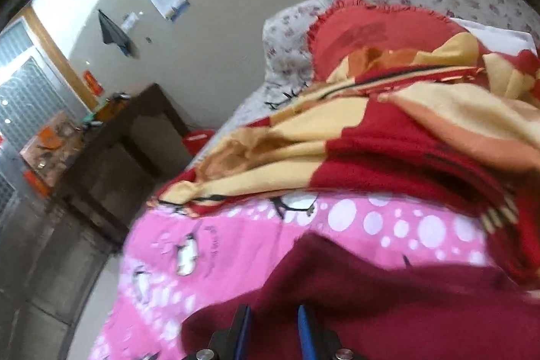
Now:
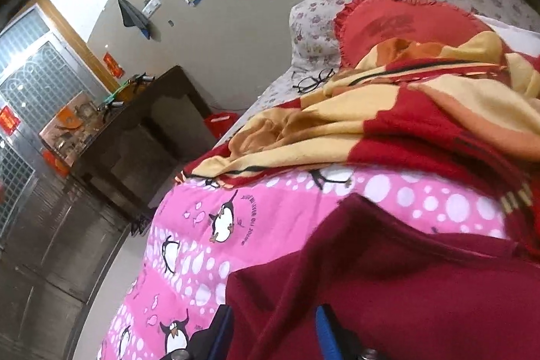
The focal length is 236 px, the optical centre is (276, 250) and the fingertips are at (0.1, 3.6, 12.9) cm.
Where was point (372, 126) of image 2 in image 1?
[335, 146]
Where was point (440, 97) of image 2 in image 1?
[412, 107]
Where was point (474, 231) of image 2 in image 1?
[451, 256]
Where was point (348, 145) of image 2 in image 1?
[311, 169]
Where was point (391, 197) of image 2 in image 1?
[357, 224]
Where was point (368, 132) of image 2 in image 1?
[332, 153]
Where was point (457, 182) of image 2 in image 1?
[431, 202]
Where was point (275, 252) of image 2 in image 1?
[236, 287]
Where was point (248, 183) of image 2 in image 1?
[212, 212]
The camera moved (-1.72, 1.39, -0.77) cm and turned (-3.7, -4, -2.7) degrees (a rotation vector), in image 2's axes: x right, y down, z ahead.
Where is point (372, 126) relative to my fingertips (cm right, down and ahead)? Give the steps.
Same point in image 1: (335, 146)
Lens distortion: too large to triangulate
Depth by eye ~ 15.3 cm
Right of the camera ~ 7.5 cm
Down from the camera ~ -9.6 cm
From the fingertips = (right, down, depth) - fingertips = (7.5, -9.6, 15.3) - (0.1, 3.6, 12.9) = (7.4, -13.2, 2.4) cm
Would the fingertips close on that exact spot? no
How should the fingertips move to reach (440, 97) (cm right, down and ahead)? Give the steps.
Same point in image 1: (412, 107)
Lens distortion: too large to triangulate
Depth by eye ~ 13.6 cm
Right of the camera ~ 14.6 cm
Down from the camera ~ -13.6 cm
From the fingertips = (right, down, depth) - fingertips = (14.6, -13.6, 13.6) - (0.1, 3.6, 12.9) = (14.5, -17.2, 0.7) cm
Would the fingertips close on that exact spot? no
